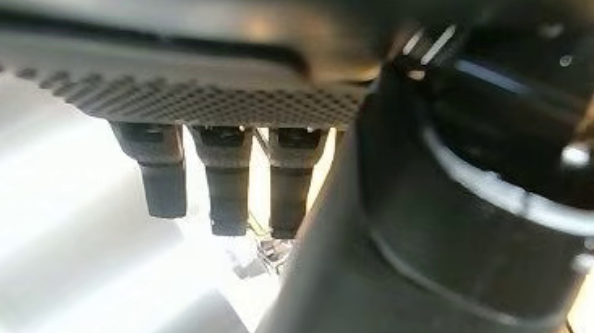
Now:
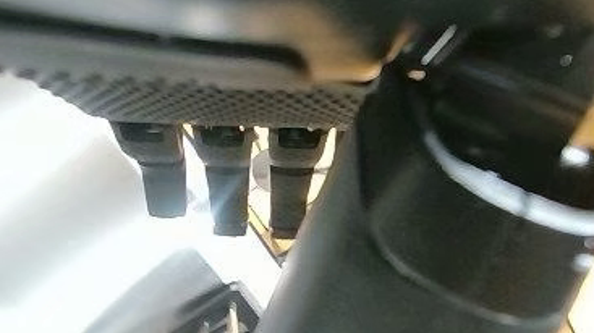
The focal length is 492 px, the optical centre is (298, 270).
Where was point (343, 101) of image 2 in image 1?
on the gripper
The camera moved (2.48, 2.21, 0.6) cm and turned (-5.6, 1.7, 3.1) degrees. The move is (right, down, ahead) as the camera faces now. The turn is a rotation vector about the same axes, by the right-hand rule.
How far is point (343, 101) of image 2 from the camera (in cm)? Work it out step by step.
Match in image 1: it moves with the camera, so can't triangulate
Depth by eye: about 7.9 cm
